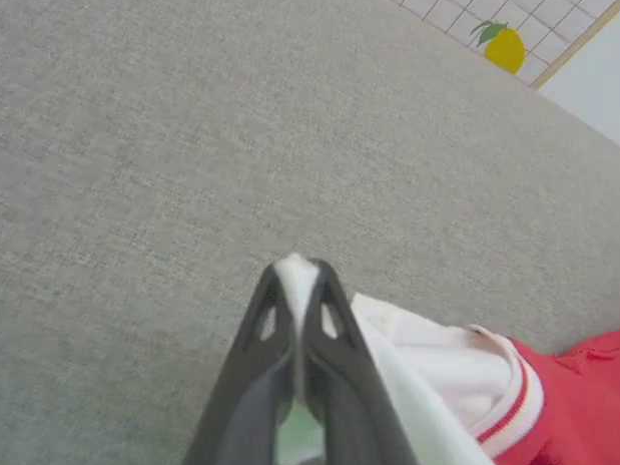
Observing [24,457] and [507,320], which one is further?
[507,320]

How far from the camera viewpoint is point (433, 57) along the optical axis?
0.357 m

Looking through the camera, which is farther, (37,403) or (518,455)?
(518,455)

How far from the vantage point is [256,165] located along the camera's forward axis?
0.204m

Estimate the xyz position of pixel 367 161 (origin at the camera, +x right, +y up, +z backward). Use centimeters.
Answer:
(2.7, 3.5, -24.0)

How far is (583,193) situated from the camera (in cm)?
33.8

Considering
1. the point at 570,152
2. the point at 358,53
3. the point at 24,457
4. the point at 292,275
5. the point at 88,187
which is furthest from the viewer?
the point at 570,152

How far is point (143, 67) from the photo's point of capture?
0.204 m

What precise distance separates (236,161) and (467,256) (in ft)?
0.388

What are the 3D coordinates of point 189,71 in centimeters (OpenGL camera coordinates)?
(-5.4, 7.2, -21.6)

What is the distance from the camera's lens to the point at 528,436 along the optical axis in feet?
0.565

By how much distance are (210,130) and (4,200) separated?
0.277 ft

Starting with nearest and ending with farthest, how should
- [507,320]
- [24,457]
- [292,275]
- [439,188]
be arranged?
[292,275], [24,457], [507,320], [439,188]

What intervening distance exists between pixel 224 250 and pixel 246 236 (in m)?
0.011

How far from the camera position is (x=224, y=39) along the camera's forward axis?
0.242 m

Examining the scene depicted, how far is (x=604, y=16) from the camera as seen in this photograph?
836 mm

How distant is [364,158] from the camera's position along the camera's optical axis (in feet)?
0.787

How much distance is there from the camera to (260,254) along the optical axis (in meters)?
0.181

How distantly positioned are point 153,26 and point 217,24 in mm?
36

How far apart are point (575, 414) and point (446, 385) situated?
74 mm

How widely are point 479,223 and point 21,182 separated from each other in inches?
8.21

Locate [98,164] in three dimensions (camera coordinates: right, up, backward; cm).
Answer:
(-7.5, 2.4, -17.0)
